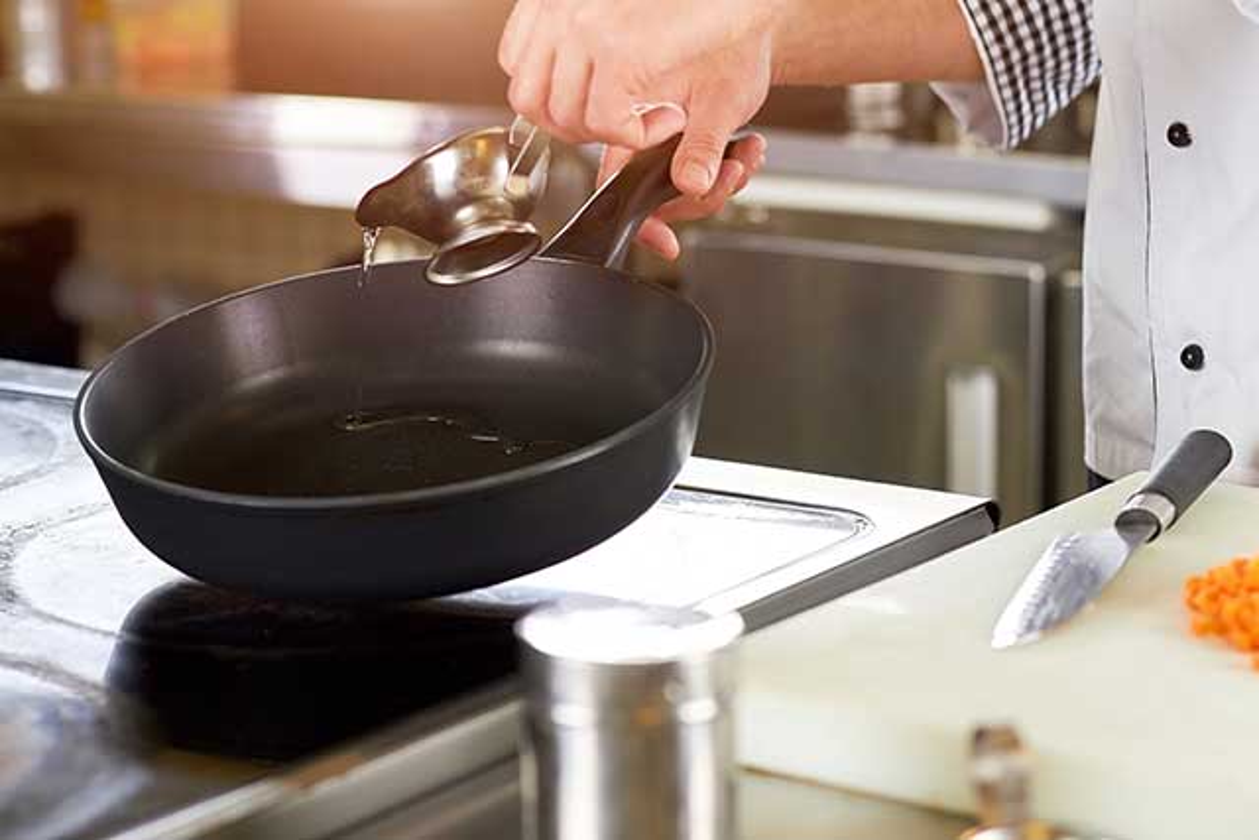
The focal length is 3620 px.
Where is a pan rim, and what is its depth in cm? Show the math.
Location: (421, 492)
Edges: (91, 457), (711, 368)
Span in the image = √((711 - 91)² + (457 - 368)²) = 626 px
Real span ≈ 27.9 cm
Depth = focal length × real span / span in the image = 3620 × 27.9 / 626 = 161.3 cm
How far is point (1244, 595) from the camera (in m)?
1.69
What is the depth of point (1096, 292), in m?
2.35
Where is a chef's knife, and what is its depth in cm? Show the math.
Location: (1110, 545)
Edges: (994, 646), (1226, 439)
Span in the image = √((1226 - 994)² + (646 - 439)²) = 311 px
Real span ≈ 15.2 cm
Depth = focal length × real span / span in the image = 3620 × 15.2 / 311 = 176.9 cm
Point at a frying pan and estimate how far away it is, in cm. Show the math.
Location: (406, 416)
Edges: (105, 480), (713, 351)
Span in the image = √((713 - 105)² + (480 - 351)²) = 622 px
Real span ≈ 31.4 cm
Depth = focal length × real span / span in the image = 3620 × 31.4 / 622 = 182.7 cm
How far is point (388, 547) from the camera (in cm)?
162.9
